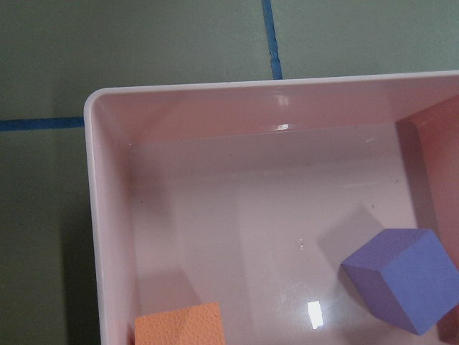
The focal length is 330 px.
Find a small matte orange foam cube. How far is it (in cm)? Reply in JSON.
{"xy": [195, 325], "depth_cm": 23.8}
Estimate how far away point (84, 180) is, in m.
0.30
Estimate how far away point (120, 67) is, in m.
0.32
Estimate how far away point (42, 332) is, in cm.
27.4
